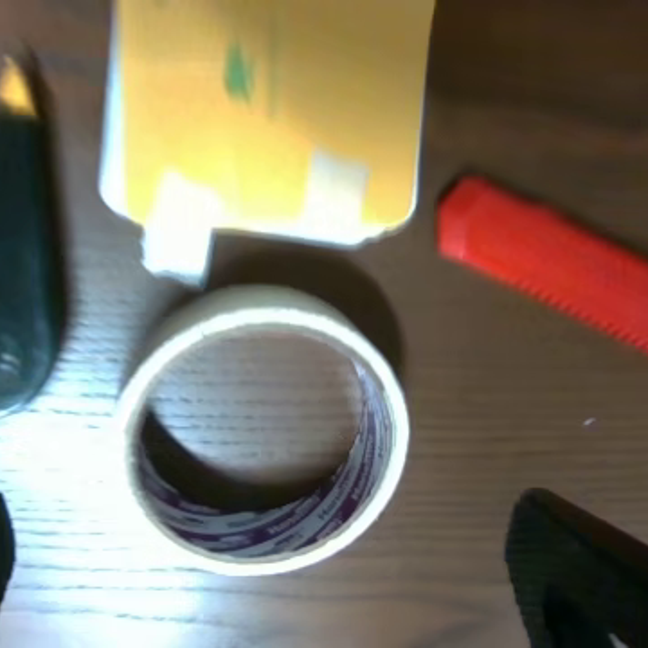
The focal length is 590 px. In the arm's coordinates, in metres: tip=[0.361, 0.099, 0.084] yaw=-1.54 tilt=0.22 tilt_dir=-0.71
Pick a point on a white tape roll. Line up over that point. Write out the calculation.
White tape roll: at (254, 542)
Where the gripper would land: (212, 349)
Offset right in the picture: about 0.012 m
Offset up in the picture: about -0.063 m
Picture right, in the arm's axes = (cos(yaw), sin(yaw)) = (cos(-1.54), sin(-1.54)) = (0.031, -1.000)
Picture up, in the arm's axes = (-sin(yaw), cos(yaw)) = (1.000, 0.031)
Move = offset right * picture right + offset up * picture up = 0.012 * (0.031, -1.000) + (-0.063) * (1.000, 0.031) = (-0.063, -0.014) m
New position = tip + move = (0.361, 0.099) + (-0.063, -0.014) = (0.298, 0.085) m
Distance to move = sqrt((-0.063)^2 + (-0.014)^2) = 0.065 m
Lined up before the move (within 0.02 m)? 0.065 >= 0.02, so no
